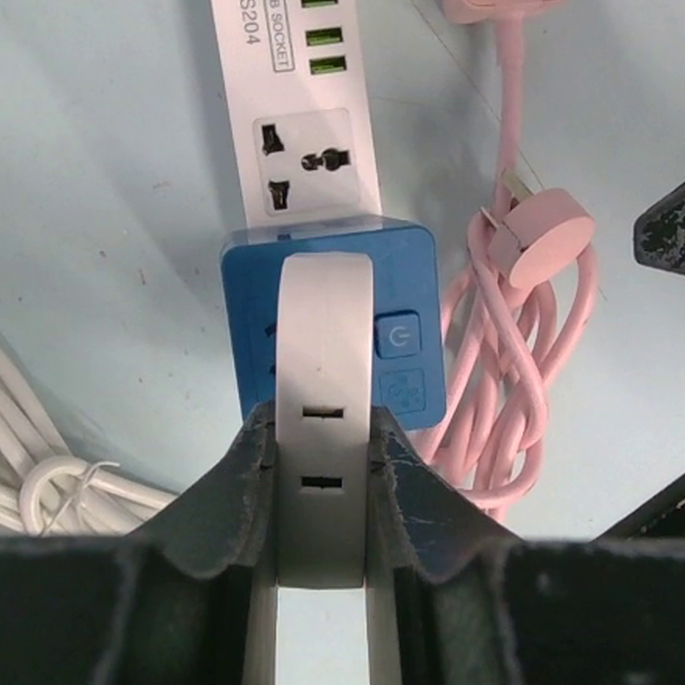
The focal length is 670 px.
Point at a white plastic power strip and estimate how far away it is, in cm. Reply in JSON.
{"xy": [284, 0], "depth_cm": 22.6}
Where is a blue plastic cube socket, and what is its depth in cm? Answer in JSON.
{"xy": [398, 245], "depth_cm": 18.4}
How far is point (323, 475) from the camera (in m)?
0.117
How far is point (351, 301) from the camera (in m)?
0.116
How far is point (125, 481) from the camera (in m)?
0.269
